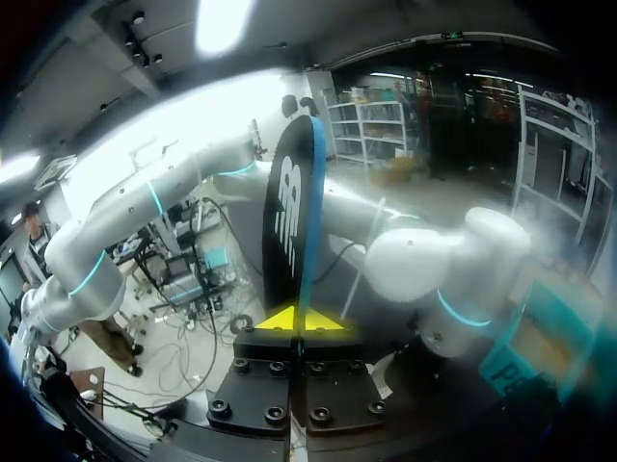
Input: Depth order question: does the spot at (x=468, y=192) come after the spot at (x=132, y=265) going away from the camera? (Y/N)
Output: Y
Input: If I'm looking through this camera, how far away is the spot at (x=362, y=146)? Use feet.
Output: 14.8 ft
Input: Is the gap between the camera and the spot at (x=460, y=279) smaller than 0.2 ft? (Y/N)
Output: N
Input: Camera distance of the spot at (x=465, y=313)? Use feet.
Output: 0.5 ft
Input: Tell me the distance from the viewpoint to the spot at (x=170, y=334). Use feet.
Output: 4.8 ft
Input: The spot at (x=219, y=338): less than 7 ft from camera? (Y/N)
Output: Y
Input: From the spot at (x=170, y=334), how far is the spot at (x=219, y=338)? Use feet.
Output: 2.0 ft
